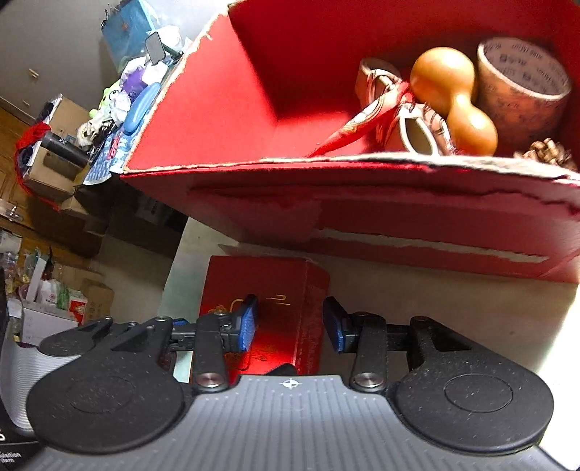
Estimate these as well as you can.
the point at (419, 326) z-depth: 8.3 centimetres
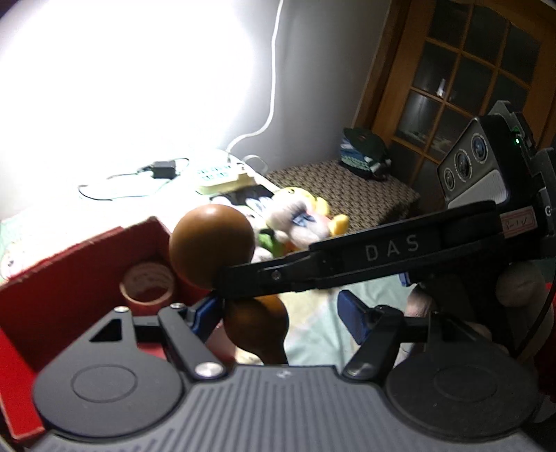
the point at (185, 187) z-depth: 64.4 centimetres
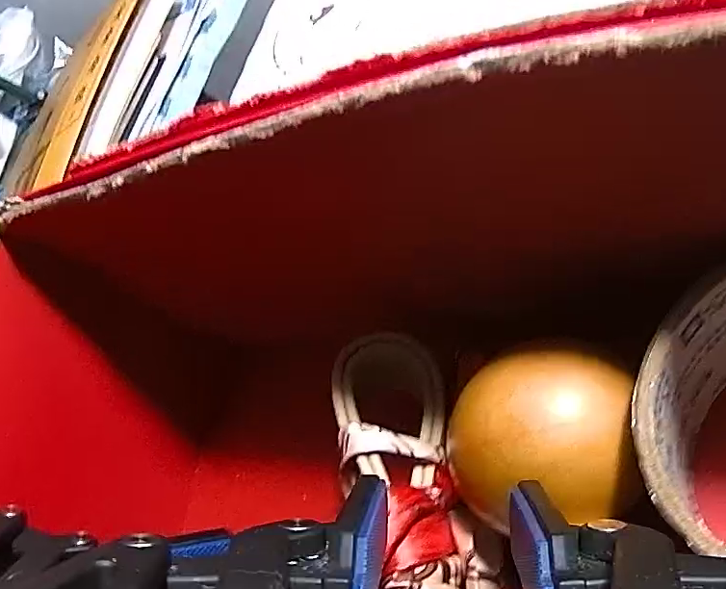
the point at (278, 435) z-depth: 29.0 centimetres
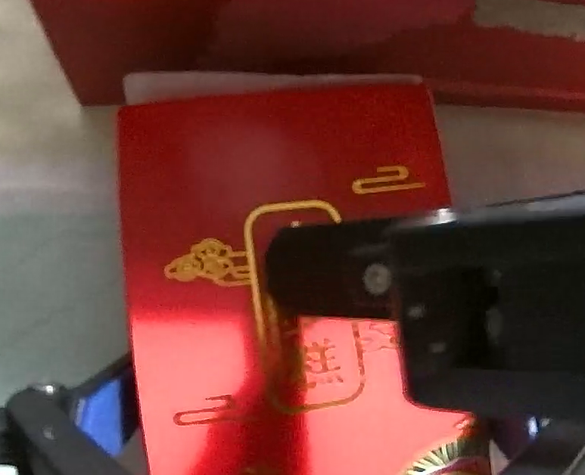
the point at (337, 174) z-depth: 13.0 centimetres
